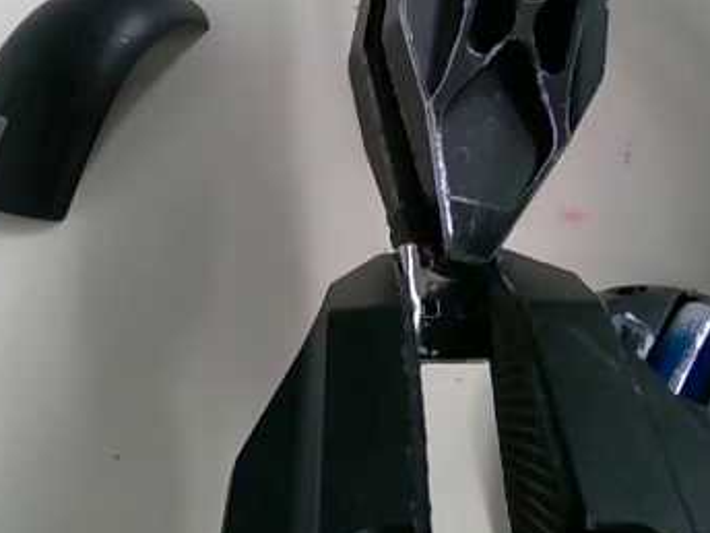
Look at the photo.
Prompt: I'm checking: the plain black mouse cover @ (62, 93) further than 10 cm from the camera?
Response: yes

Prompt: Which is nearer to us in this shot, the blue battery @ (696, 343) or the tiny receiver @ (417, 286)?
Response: the tiny receiver

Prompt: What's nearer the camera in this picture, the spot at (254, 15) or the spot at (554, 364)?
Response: the spot at (554, 364)

